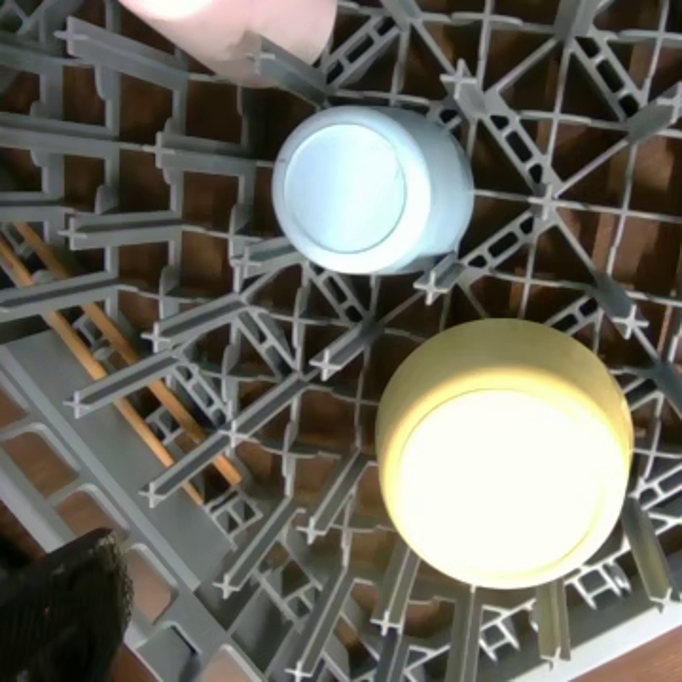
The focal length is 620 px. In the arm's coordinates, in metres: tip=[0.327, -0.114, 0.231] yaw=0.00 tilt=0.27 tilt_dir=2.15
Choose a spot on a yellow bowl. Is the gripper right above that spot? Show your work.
Yellow bowl: pixel (506, 434)
Spot straight below the gripper: (480, 342)
Offset right in the image ≈ 0.012 m
Offset up in the image ≈ -0.032 m
Image right, in the arm's axes = (cos(yaw), sin(yaw)) = (cos(0.00), sin(0.00)) = (1.000, 0.000)
Image up, in the arm's axes = (-sin(yaw), cos(yaw)) = (0.000, 1.000)
Move = offset right * image right + offset up * image up = 0.012 * (1.000, 0.000) + (-0.032) * (0.000, 1.000) = (0.012, -0.032) m
Target = tip + move = (0.327, -0.114) + (0.012, -0.032) = (0.339, -0.146) m
Length of the move = sqrt(0.012^2 + (-0.032)^2) = 0.034 m
Lined up (within 0.02 m)? 0.034 >= 0.02, so no
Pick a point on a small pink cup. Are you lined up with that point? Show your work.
Small pink cup: pixel (216, 27)
Spot straight below the gripper: (480, 342)
Offset right in the image ≈ -0.098 m
Offset up in the image ≈ 0.119 m
Image right, in the arm's axes = (cos(yaw), sin(yaw)) = (cos(0.00), sin(0.00)) = (1.000, 0.000)
Image up, in the arm's axes = (-sin(yaw), cos(yaw)) = (0.000, 1.000)
Move = offset right * image right + offset up * image up = -0.098 * (1.000, 0.000) + 0.119 * (0.000, 1.000) = (-0.098, 0.119) m
Target = tip + move = (0.327, -0.114) + (-0.098, 0.119) = (0.229, 0.005) m
Length of the move = sqrt((-0.098)^2 + 0.119^2) = 0.154 m
Lined up (within 0.02 m)? 0.154 >= 0.02, so no
